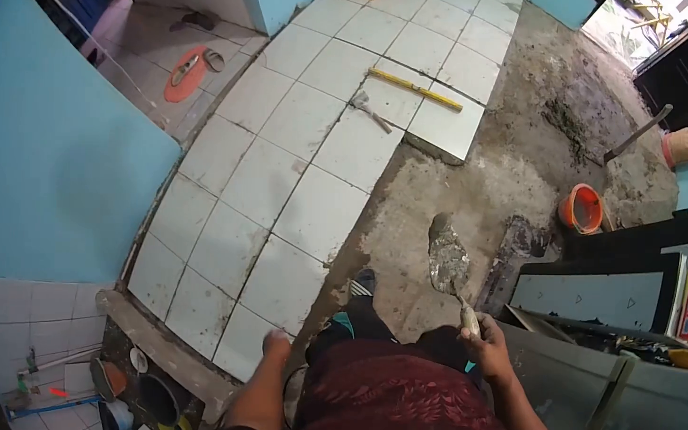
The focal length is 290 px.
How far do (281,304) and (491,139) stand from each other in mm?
1435

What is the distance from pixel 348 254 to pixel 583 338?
55.01 inches

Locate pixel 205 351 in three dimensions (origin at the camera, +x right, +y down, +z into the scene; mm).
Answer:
(-749, 706, 1290)

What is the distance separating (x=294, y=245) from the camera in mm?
1402

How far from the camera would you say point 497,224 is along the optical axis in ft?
4.641

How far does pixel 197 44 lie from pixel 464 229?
2.127m

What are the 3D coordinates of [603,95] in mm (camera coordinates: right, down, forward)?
(2125, -1012, 1558)

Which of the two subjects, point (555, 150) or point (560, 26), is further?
point (560, 26)

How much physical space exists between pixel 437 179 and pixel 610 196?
1322 mm

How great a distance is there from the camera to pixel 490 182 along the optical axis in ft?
4.766

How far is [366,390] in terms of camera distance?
1.172ft

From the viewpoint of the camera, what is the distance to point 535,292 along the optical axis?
1.103m

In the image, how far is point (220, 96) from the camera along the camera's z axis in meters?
1.547

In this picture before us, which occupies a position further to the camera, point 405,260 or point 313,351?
point 405,260

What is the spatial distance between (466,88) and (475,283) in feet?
3.732

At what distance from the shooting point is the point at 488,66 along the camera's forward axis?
1562 millimetres

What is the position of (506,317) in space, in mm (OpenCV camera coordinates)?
(814, 542, 1265)

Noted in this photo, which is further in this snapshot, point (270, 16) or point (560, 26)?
point (560, 26)

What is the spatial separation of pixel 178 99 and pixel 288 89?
2.425 feet

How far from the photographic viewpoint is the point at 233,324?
1.311 meters

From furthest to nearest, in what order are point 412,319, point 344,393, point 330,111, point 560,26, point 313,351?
point 560,26
point 330,111
point 412,319
point 313,351
point 344,393

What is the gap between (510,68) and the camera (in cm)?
156.2

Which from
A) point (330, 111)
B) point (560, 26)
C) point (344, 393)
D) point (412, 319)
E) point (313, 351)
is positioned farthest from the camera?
point (560, 26)
